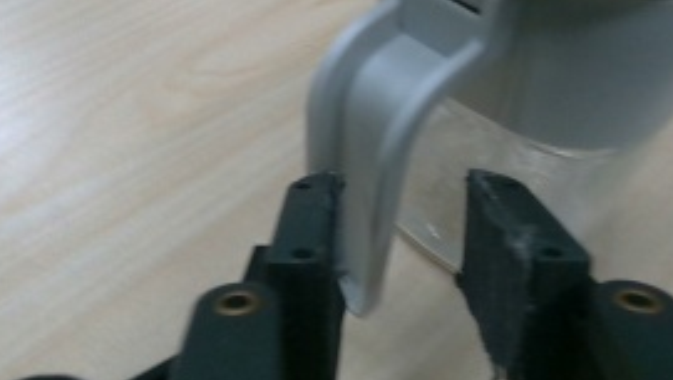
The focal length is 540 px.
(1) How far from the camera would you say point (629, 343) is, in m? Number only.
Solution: 0.061
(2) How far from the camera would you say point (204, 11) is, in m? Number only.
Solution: 0.260
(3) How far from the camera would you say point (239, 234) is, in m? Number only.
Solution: 0.183
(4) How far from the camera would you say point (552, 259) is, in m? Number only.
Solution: 0.074
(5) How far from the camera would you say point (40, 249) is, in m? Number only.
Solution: 0.181
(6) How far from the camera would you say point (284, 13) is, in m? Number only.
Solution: 0.258
